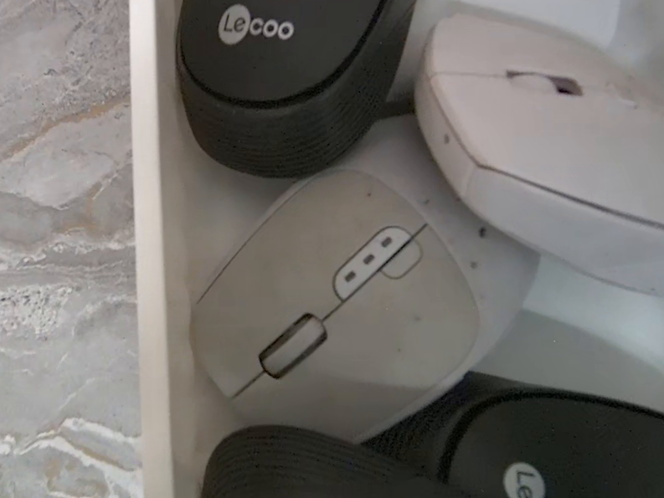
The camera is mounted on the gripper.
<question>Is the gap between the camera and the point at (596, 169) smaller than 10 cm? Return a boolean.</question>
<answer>False</answer>
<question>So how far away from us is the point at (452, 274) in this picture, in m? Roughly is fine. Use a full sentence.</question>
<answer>The point at (452, 274) is at a depth of 0.15 m.</answer>
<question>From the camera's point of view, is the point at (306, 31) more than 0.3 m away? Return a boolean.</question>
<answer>False</answer>
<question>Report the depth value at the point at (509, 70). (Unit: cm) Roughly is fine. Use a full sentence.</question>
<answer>The camera is separated from the point at (509, 70) by 15 cm.</answer>
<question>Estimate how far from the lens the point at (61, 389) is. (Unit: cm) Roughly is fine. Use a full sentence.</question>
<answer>The distance between the lens and the point at (61, 389) is 16 cm.</answer>
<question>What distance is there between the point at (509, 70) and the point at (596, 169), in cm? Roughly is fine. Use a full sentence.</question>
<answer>The distance from the point at (509, 70) to the point at (596, 169) is 3 cm.</answer>
